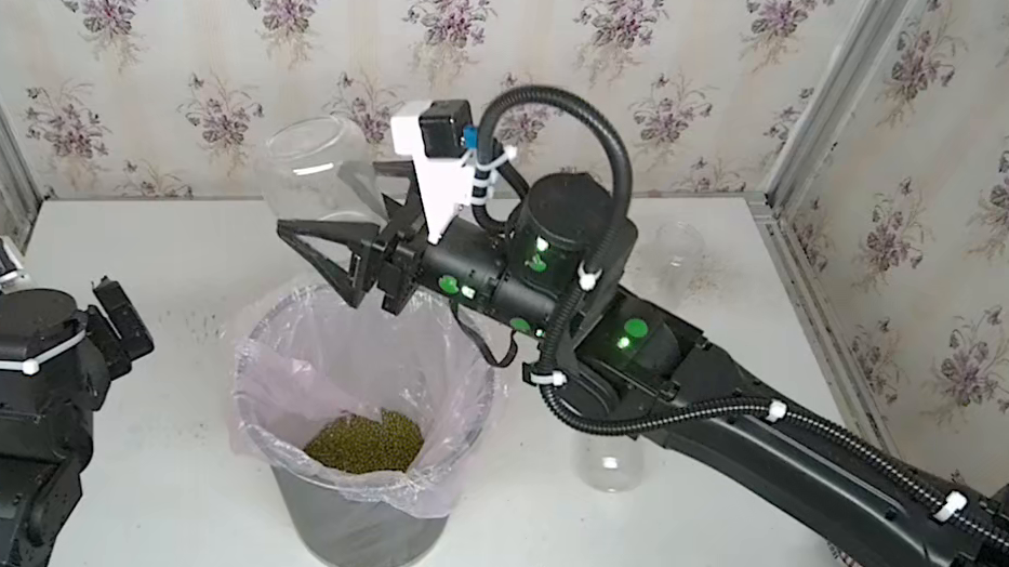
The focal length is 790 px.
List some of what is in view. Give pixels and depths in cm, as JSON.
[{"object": "green mung beans pile", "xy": [384, 440], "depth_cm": 92.5}]
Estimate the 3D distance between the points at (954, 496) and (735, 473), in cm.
11.1
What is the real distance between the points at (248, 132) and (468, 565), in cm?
68.6
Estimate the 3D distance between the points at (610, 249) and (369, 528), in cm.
44.4
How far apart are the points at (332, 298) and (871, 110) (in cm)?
81.4
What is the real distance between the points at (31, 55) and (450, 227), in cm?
78.1
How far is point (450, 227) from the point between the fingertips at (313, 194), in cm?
11.3
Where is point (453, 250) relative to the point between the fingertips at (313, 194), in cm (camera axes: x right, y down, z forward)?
10.2, 4.4, -4.9
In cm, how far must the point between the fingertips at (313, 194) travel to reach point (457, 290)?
13.5
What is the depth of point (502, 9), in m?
1.06
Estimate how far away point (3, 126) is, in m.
1.14
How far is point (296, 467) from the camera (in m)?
0.67
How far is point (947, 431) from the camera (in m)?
0.94
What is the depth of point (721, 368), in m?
0.50
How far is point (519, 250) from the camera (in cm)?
50.0
